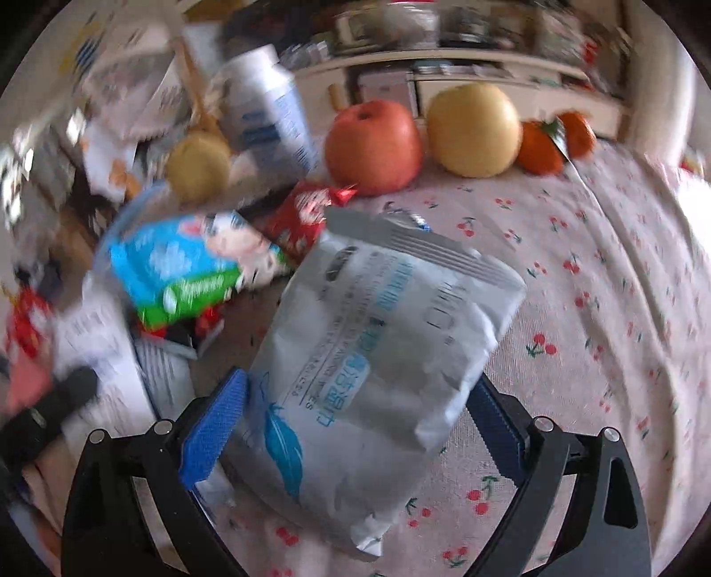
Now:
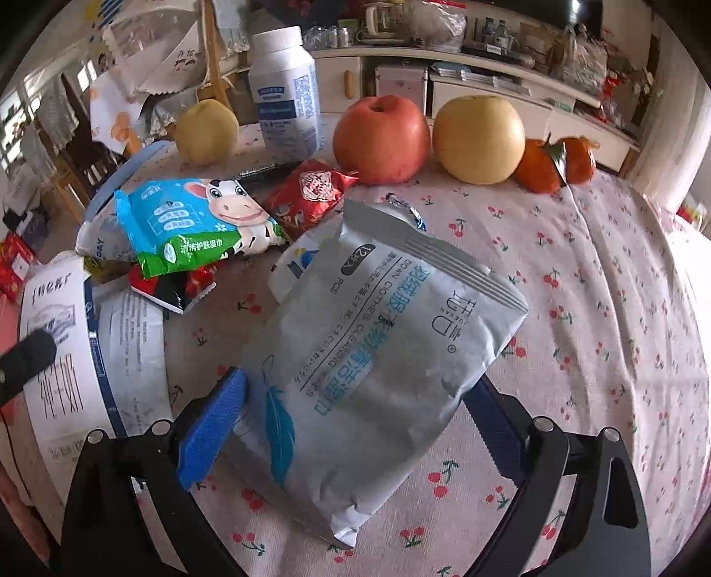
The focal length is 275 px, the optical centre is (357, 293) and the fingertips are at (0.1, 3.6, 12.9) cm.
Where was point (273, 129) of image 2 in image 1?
[262, 154]
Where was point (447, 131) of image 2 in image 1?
[438, 128]
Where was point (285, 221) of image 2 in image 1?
[287, 249]
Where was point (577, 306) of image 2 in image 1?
[603, 289]
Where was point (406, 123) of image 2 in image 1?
[394, 126]
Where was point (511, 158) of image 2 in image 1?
[509, 144]
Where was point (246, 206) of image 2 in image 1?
[244, 238]
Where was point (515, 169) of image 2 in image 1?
[517, 155]
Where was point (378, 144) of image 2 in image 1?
[369, 153]
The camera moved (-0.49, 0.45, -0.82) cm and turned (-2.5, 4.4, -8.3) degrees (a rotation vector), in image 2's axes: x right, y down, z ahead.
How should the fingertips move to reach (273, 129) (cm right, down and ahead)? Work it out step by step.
In image 1: (262, 154)
Lens distortion: too large to triangulate
Estimated depth ≈ 20.8 cm
Right of the camera ≈ -7.7 cm
Down from the camera ≈ -15.0 cm
Offset = (right, down, depth) − fingertips = (-7.7, -15.0, 20.8) − (0.1, 3.6, 12.9) = (-7.8, -18.6, 7.9) cm
Between the fingers? no
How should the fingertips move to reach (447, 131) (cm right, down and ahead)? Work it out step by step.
In image 1: (438, 128)
Lens distortion: too large to triangulate
Estimated depth ≈ 17.7 cm
Right of the camera ≈ 6.9 cm
Down from the camera ≈ -12.6 cm
Offset = (right, down, depth) − fingertips = (6.9, -12.6, 17.7) − (0.1, 3.6, 12.9) = (6.8, -16.2, 4.8) cm
Between the fingers? no
